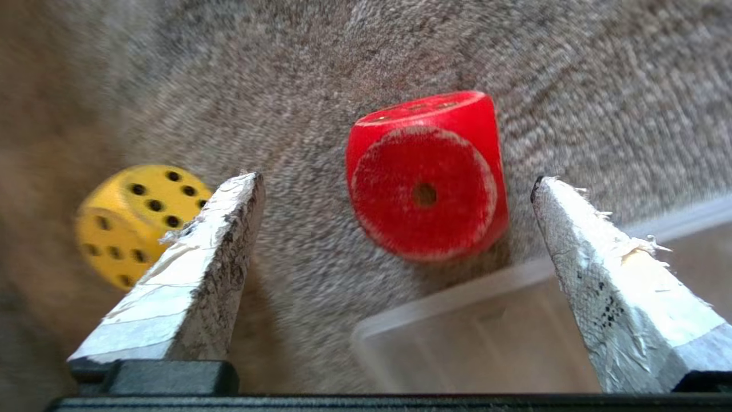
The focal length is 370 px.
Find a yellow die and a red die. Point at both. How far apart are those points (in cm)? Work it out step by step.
Yellow die: at (151, 198), depth ≈ 17.4 cm
Red die: at (423, 155), depth ≈ 11.1 cm
Offset in the image plane ≈ 12.0 cm
Depth offset = 17.4 - 11.1 = 6.3 cm
Total distance = √(offset in the image plane² + depth offset²) = √(12.0² + 6.3²) = 13.6 cm
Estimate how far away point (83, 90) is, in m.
0.21
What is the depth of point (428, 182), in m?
0.11
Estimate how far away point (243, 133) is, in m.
0.19
